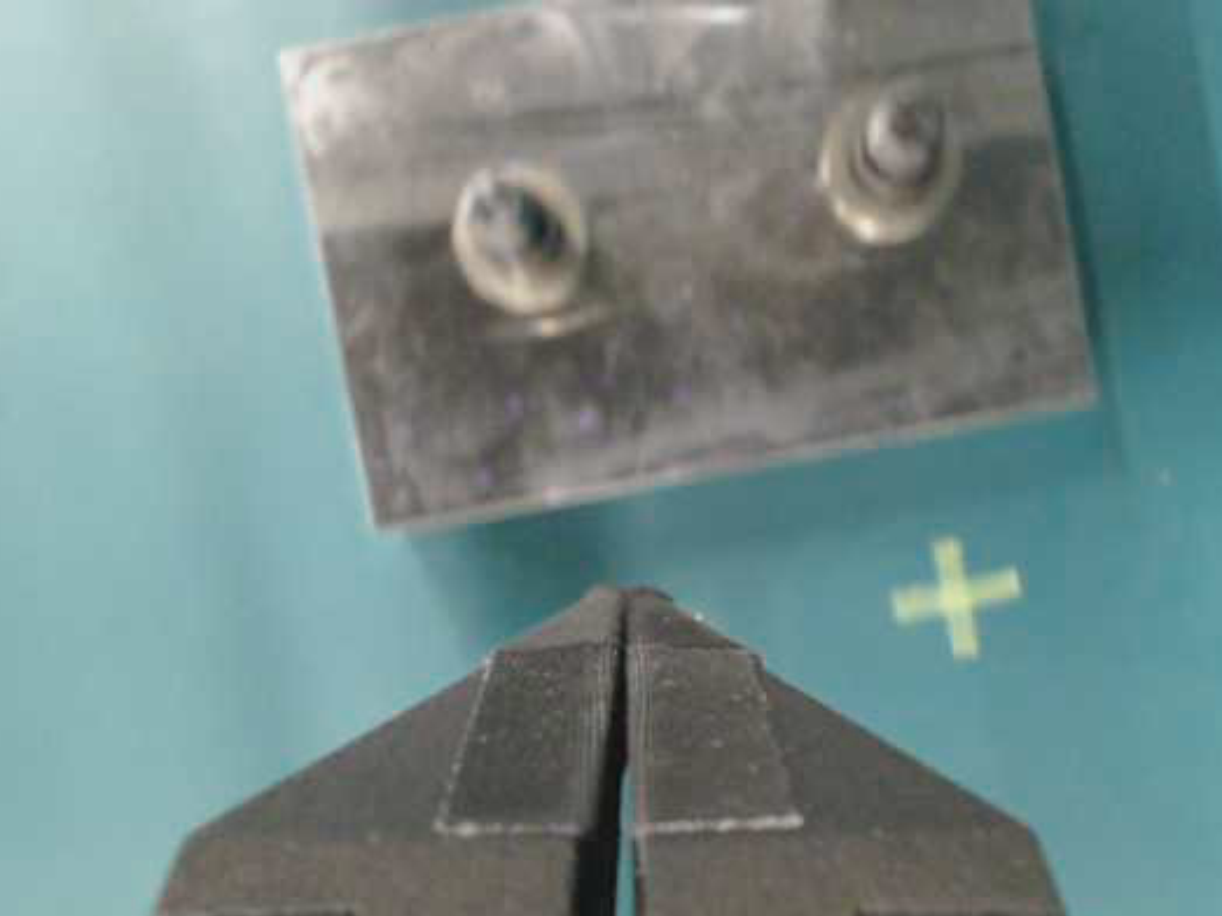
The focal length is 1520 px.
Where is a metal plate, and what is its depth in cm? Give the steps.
Location: (734, 337)
Opposite edges: (333, 295), (1053, 158)
Apparent span = sqrt((1053 - 333)**2 + (295 - 158)**2) = 733 px
Physical span ~ 14.6 cm
Distance = focal length * physical span / apparent span = 1520 * 14.6 / 733 = 30.3 cm
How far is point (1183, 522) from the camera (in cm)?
32.3
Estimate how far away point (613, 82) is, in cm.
30.2
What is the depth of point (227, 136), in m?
0.332
